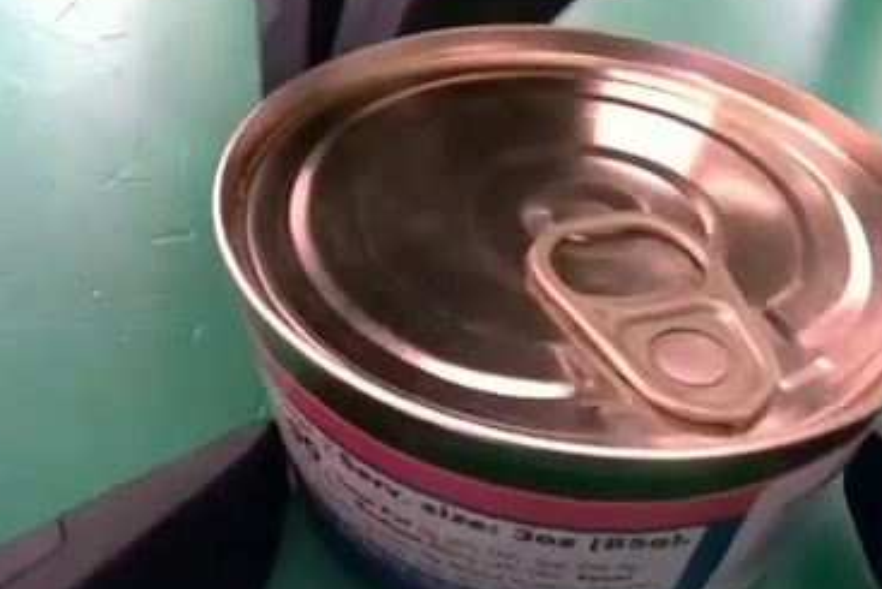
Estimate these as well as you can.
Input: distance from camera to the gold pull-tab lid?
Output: 0.082 metres
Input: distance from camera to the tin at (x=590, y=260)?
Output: 0.092 metres
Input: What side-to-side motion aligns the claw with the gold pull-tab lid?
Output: Right: 0.009 metres
